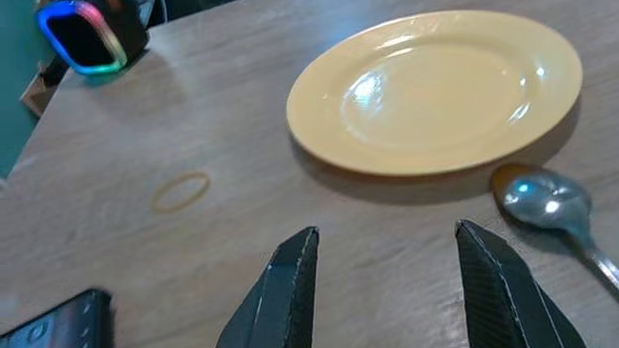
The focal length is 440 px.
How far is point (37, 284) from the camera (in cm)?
28.9
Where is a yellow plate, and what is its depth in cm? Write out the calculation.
Position in the image: (444, 91)
Edge pixels: (287, 114), (581, 72)
Apparent size = √((581 − 287)² + (114 − 72)²) = 297 px
Physical size ≈ 20.5 cm
Depth = focal length × physical size / apparent size = 440 × 20.5 / 297 = 30.4 cm
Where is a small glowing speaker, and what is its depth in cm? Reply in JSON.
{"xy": [94, 30], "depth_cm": 49.1}
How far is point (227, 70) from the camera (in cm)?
45.8
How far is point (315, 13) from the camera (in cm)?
51.6
